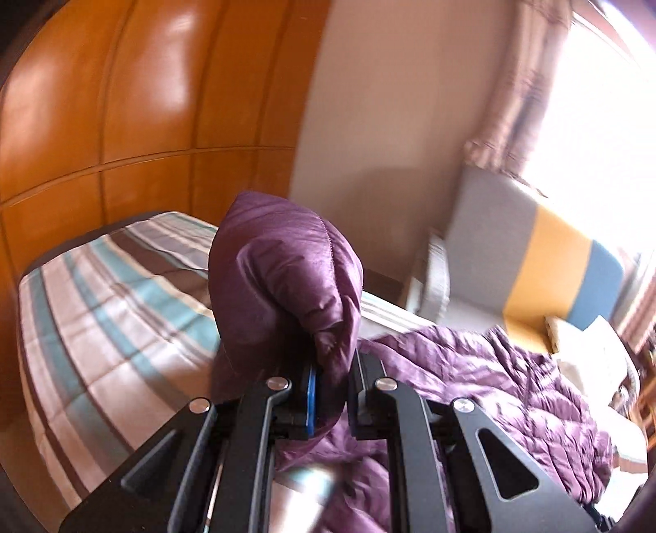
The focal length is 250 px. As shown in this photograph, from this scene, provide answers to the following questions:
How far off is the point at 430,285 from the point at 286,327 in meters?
0.567

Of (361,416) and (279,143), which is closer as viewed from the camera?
(361,416)

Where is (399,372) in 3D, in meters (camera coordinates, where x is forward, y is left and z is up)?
(0.258, -0.081, -0.109)

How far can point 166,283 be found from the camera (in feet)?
1.157

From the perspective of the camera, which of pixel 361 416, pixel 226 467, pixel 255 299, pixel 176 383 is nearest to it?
pixel 226 467

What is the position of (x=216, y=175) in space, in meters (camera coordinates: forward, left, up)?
(0.962, 0.478, 0.427)

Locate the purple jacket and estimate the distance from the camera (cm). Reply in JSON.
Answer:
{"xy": [283, 283], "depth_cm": 9.4}

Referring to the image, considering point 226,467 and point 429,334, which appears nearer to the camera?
point 226,467

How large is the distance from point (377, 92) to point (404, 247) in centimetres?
89.2

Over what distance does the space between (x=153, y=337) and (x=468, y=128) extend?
4.645 feet

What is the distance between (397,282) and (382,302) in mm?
1093

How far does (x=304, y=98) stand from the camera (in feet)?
3.992

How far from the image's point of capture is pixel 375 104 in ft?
3.699

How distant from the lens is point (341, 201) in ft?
4.683

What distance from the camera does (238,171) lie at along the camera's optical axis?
1.068 meters

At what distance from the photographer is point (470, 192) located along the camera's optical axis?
0.861 m

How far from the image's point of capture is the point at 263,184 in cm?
128.0

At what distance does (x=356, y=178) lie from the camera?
4.397ft
